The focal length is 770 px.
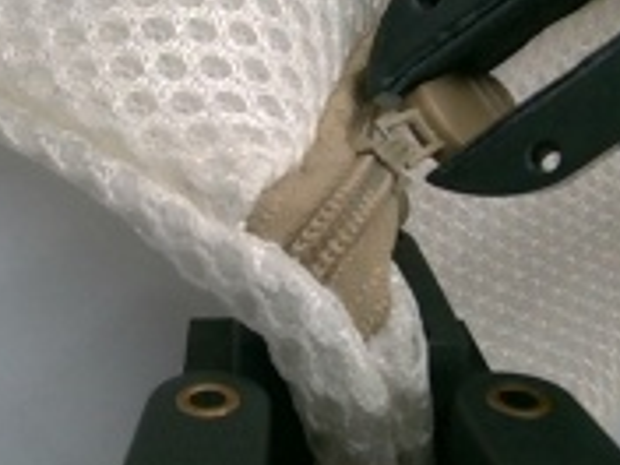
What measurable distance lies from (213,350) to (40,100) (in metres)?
0.031

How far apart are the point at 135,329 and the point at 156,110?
1.79 inches

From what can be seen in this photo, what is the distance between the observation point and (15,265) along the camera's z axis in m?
0.105

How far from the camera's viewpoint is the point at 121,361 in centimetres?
10.6

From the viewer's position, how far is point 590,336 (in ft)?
0.455

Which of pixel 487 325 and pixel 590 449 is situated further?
pixel 487 325

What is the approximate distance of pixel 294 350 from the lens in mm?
69

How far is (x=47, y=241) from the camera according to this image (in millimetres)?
109

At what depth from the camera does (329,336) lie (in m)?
0.068

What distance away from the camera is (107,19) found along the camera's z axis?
0.263 feet

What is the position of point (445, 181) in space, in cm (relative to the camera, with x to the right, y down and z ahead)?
(1.4, -0.6, 8.5)

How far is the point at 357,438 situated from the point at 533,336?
0.070 metres

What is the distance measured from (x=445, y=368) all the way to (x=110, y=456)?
0.050 metres

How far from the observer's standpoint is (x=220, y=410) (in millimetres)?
64

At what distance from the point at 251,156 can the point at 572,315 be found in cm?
8.4

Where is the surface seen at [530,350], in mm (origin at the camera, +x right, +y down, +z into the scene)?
(36, 20, 131)

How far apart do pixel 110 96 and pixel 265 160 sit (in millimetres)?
16

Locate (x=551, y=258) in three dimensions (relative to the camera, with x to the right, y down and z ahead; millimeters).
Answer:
(42, 5, 140)

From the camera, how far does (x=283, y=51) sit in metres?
0.086
